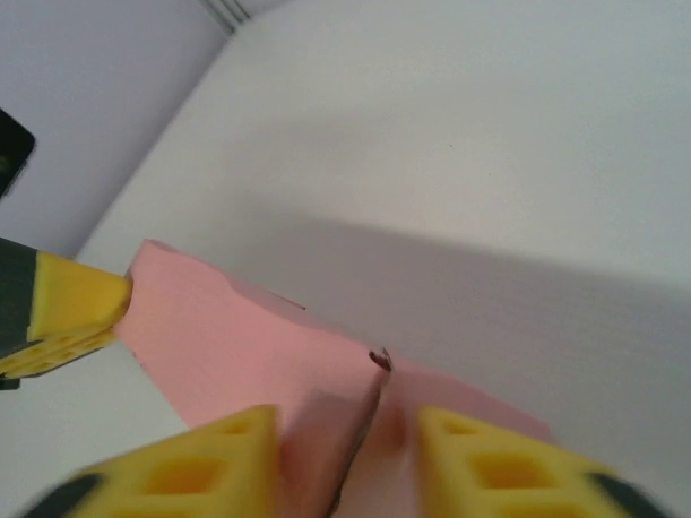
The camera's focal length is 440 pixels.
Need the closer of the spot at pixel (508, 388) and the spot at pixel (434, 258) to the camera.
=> Pretty sure it's the spot at pixel (508, 388).
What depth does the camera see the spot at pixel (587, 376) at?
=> I'd say 15.7 centimeters.
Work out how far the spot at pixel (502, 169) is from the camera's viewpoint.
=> Estimated at 22.9 centimeters.
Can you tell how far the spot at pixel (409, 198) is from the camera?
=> Its depth is about 26.1 centimeters.
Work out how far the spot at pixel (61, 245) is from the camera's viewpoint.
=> It's roughly 62.2 centimeters from the lens.
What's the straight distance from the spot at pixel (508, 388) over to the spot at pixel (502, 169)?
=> It comes to 11.4 centimeters.
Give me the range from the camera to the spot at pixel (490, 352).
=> Close to 18.3 centimeters.
